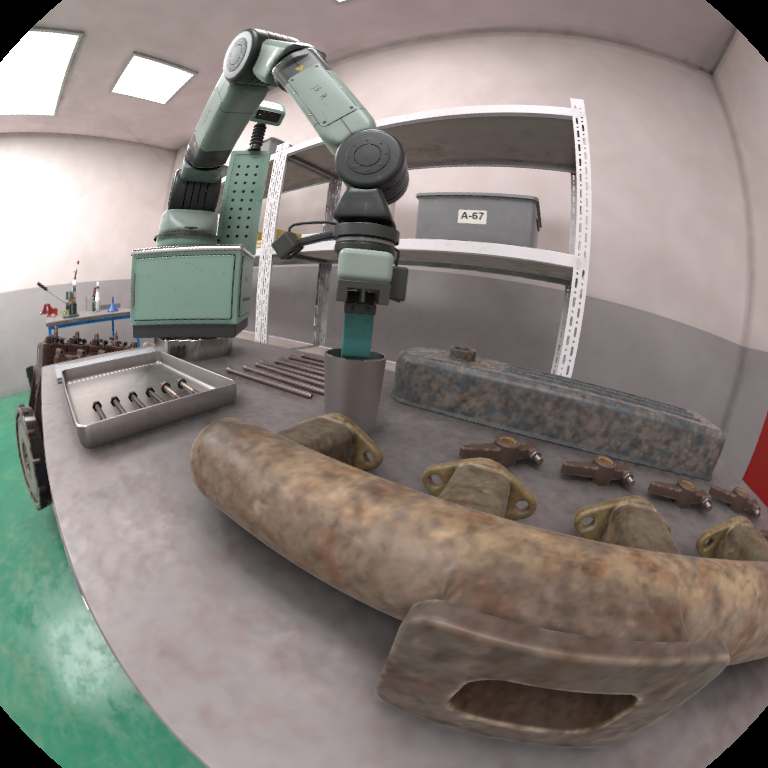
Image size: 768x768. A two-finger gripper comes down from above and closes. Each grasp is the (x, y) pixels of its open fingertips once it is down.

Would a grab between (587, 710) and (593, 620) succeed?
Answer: Yes

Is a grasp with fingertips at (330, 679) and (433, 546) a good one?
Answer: No

